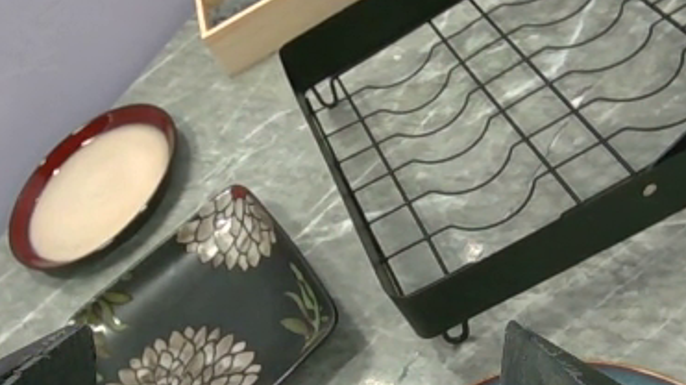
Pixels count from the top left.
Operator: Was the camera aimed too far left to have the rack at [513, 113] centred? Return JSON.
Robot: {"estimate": "yes"}
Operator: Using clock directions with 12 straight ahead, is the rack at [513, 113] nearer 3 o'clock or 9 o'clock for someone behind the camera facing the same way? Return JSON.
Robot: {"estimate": "3 o'clock"}
